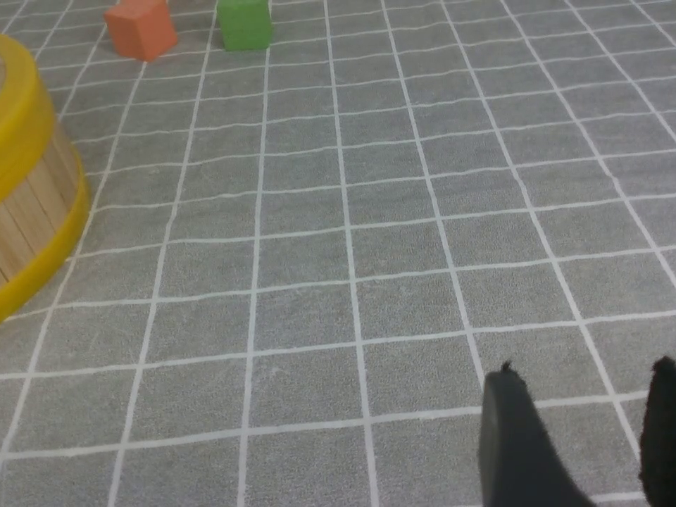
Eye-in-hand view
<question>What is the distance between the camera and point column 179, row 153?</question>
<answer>41.3 cm</answer>
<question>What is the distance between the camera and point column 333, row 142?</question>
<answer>40.6 cm</answer>
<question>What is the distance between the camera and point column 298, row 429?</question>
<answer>26.0 cm</answer>
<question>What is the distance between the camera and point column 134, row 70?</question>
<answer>50.0 cm</answer>
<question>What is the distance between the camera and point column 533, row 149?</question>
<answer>38.1 cm</answer>
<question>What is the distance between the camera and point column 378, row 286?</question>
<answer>31.3 cm</answer>
